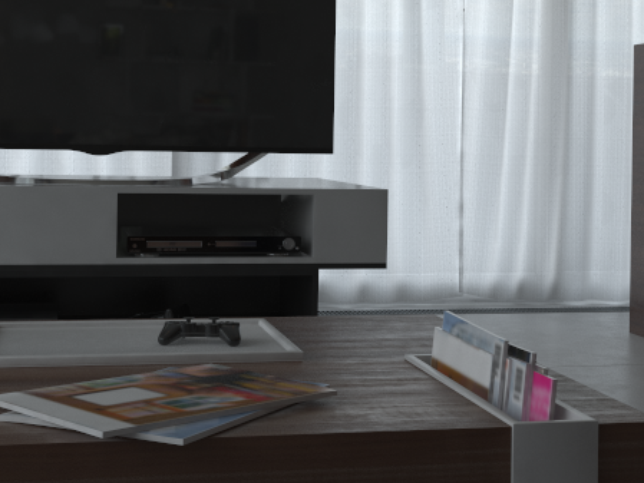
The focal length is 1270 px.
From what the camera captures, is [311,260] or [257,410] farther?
[311,260]

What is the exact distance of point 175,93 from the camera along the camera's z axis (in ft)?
10.8

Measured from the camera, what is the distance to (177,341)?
1.76m

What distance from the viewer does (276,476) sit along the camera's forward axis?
1.25 metres

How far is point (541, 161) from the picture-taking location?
4928 mm

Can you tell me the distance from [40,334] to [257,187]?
145 cm

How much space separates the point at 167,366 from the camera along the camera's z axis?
1.60 metres

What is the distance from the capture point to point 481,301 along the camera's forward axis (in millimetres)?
4979

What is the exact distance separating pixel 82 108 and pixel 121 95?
0.10 m

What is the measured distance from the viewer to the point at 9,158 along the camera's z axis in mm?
4512

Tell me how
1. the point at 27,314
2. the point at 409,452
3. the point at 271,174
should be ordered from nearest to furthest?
the point at 409,452 → the point at 27,314 → the point at 271,174

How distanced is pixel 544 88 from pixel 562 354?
4.79 feet

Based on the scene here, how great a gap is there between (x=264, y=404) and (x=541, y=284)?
372 cm

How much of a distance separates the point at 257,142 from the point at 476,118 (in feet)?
5.69

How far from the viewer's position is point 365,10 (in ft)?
15.6

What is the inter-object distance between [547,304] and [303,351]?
11.0 ft

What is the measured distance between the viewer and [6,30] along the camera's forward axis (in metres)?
3.18

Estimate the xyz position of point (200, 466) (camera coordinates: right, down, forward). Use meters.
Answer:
(-0.12, 0.21, 1.23)

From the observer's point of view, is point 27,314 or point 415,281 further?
point 415,281

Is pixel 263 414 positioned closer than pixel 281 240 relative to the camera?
Yes

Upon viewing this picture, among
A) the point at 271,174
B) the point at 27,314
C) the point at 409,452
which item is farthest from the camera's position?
the point at 271,174

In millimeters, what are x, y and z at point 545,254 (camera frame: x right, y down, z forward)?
(869, 49, 4928)

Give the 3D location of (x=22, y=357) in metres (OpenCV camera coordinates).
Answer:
(-0.37, 0.14, 1.58)
